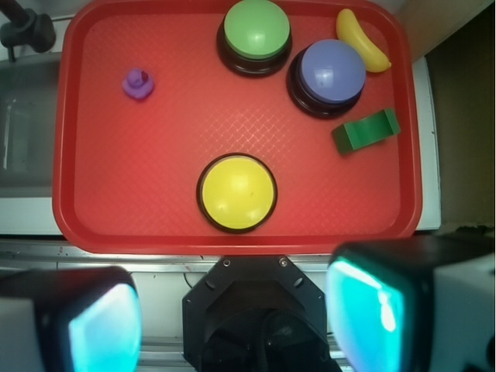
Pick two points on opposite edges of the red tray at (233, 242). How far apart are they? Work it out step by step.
True span: about 40.3 cm
Edge pixels: (56, 127), (417, 127)
Span in the image = 417 - 56 = 361 px
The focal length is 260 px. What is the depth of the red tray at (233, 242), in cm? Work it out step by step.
Distance from the camera = focal length * true span / span in the image = 260 * 40.3 / 361 = 29.0 cm
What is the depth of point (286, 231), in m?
0.280
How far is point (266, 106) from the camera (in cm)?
28.6
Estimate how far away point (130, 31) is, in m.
0.287
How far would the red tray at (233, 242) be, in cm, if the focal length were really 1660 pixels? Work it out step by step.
Distance from the camera = focal length * true span / span in the image = 1660 * 40.3 / 361 = 185.3 cm
